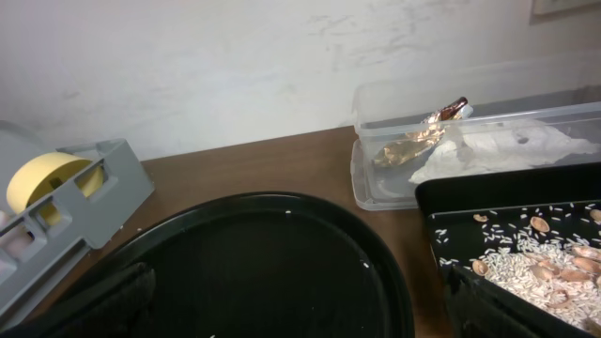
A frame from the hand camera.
distance from camera to point x=76, y=82?
=> Approx. 0.612 m
I'm trying to tell which is farther from the camera, the tub located at x=375, y=178 or point x=338, y=53.
=> Point x=338, y=53
Say the depth of point x=94, y=83.
=> Approx. 0.610 m
please estimate depth for point x=142, y=182
=> Approx. 0.523 m
